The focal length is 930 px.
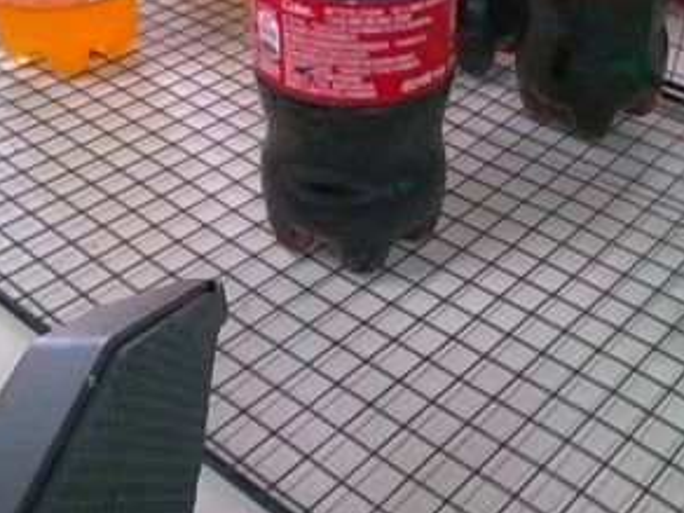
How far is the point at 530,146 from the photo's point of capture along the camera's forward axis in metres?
0.382

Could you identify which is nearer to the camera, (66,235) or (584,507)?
(584,507)

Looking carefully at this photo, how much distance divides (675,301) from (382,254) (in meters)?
0.101

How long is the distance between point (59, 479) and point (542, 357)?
0.233 metres

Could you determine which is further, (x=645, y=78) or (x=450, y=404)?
(x=645, y=78)

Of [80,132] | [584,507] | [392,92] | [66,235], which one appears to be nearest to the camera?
[584,507]

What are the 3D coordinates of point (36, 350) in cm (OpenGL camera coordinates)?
(-2.5, -0.8, -8.1)

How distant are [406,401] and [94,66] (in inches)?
9.63

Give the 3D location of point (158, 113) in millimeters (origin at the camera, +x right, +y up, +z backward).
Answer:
(-77, 61, -407)

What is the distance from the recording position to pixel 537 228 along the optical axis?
0.339 metres

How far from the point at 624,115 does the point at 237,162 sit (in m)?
0.167

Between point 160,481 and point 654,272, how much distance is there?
264 mm

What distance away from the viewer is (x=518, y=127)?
15.41 inches

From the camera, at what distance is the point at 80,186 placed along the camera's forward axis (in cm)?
36.3

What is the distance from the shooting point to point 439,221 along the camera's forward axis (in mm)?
343

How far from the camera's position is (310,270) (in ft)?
1.058

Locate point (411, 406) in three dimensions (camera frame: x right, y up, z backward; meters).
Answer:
(0.021, -0.044, -0.271)

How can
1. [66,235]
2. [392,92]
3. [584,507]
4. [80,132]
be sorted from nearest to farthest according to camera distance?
[584,507]
[392,92]
[66,235]
[80,132]

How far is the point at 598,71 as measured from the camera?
1.194 feet

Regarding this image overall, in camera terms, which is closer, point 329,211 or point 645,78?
point 329,211

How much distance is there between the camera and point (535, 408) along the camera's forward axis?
268 mm

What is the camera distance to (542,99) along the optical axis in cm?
38.3

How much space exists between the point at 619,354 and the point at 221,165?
17.7 cm
